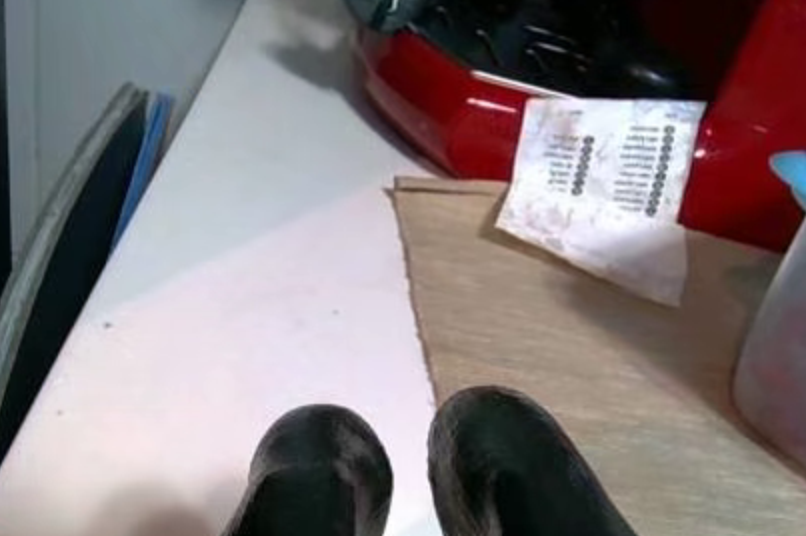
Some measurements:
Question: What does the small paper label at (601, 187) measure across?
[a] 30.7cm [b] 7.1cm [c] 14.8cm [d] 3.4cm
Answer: b

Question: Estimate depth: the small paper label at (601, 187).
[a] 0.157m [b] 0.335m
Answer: b

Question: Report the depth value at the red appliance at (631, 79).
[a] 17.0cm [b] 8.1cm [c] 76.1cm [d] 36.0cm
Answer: d

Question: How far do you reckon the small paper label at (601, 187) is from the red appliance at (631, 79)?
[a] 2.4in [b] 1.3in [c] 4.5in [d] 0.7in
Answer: a

